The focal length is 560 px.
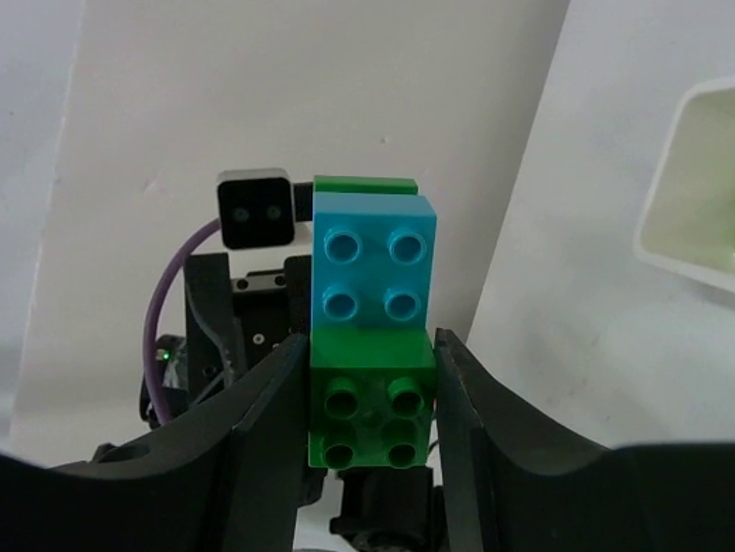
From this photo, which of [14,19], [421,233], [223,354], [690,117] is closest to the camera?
[421,233]

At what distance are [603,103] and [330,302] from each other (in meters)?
0.458

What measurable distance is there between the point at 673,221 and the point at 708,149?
0.138 feet

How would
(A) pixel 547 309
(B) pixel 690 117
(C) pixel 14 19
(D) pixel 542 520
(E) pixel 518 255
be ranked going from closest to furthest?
(D) pixel 542 520, (B) pixel 690 117, (A) pixel 547 309, (E) pixel 518 255, (C) pixel 14 19

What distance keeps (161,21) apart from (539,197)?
0.484 metres

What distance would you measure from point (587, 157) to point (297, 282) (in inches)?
13.48

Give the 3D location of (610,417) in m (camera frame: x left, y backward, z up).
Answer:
(-0.174, -0.390, -0.101)

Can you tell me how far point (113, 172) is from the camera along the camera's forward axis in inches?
27.14

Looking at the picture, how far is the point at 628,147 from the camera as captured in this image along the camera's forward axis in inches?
17.46

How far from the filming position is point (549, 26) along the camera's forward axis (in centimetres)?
70.3

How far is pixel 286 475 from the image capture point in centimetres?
10.7

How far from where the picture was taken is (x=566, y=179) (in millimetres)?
544

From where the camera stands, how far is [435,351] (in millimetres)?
131

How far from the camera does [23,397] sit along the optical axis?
2.431ft

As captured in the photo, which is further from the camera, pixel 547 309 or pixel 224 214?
pixel 547 309

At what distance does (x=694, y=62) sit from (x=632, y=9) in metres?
0.138

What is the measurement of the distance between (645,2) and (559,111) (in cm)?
14.6

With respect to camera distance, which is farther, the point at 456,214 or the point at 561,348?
the point at 456,214

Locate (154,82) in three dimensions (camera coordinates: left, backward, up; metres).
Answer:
(0.255, -0.672, 0.232)

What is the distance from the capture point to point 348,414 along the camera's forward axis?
0.133 meters

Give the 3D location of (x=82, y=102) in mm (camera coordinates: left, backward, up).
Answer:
(337, -668, 206)

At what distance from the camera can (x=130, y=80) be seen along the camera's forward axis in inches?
26.31

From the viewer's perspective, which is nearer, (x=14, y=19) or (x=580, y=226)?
(x=580, y=226)
